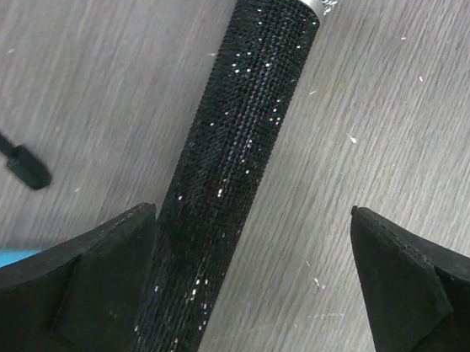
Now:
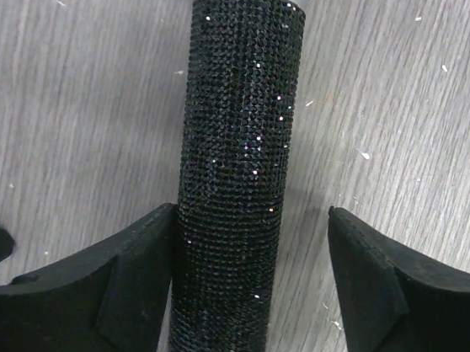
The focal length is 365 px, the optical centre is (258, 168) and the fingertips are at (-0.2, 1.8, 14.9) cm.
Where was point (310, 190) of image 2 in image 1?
[306, 162]
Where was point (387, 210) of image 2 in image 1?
[366, 187]
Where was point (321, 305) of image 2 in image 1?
[305, 263]
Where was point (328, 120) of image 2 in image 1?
[326, 107]
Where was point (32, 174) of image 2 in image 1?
[77, 121]
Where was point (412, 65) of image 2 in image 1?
[396, 73]
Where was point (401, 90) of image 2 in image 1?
[386, 91]
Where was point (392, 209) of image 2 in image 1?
[370, 186]
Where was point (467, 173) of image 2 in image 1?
[432, 164]
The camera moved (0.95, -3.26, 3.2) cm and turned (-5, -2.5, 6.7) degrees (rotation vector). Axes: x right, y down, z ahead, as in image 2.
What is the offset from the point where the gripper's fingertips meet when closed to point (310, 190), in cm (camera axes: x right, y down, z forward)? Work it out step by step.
In image 1: (306, 162)
Lens distortion: small
With the camera's turn undone = (306, 162) rotated by (5, 2.5, -6.7) degrees = (320, 123)
Shift in y = 123 - 190 = -67 px
Pixels from centre = 123 - 168 = -45 px
Depth = (focal length * move down - pixels from centre * move ahead) / shift = (365 * (-3.26) - (-45) * 3.2) / (-67) = (-1189.9 - (-144)) / (-67) = -1045.9 / (-67) = 15.6 cm
Right of the camera = (x - centre x) * depth / focal length = (310 - 258) * 15.6 / 365 = 2.2 cm
Down from the camera = (y - centre y) * depth / focal length = (190 - 168) * 15.6 / 365 = 0.9 cm
Offset = (right, down, depth) - fingertips = (2.2, 0.9, 15.6) - (-0.2, 1.8, 14.9) = (2.4, -0.9, 0.7) cm
Between the fingers? maybe
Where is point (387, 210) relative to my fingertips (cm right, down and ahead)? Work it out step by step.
In image 1: (366, 187)
Lens distortion: small
With the camera's turn undone = (366, 187) rotated by (5, 2.5, -6.7) degrees = (383, 141)
Shift in y = 141 - 210 = -69 px
Pixels from centre = 141 - 168 = -27 px
Depth = (focal length * move down - pixels from centre * move ahead) / shift = (365 * (-3.26) - (-27) * 3.2) / (-69) = (-1189.9 - (-86.4)) / (-69) = -1103.5 / (-69) = 16.0 cm
Right of the camera = (x - centre x) * depth / focal length = (387 - 258) * 16.0 / 365 = 5.7 cm
Down from the camera = (y - centre y) * depth / focal length = (210 - 168) * 16.0 / 365 = 1.8 cm
Offset = (right, down, depth) - fingertips = (5.7, 1.8, 16.0) - (-0.2, 1.8, 14.9) = (5.9, 0.0, 1.1) cm
Between the fingers? no
